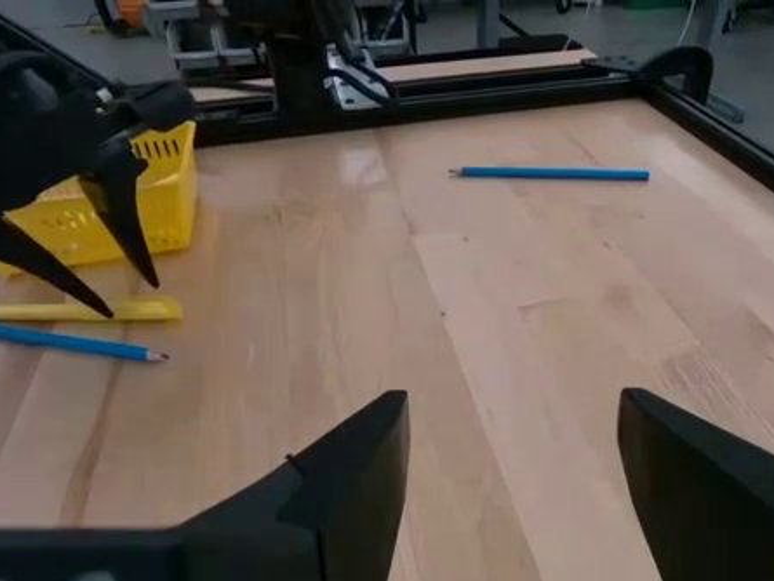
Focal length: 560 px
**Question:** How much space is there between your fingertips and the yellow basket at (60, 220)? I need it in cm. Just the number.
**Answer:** 38.3

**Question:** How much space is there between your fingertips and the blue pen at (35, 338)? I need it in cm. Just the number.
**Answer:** 34.2

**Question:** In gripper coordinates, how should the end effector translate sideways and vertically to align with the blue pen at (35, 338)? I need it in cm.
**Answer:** left: 26.3, down: 7.3

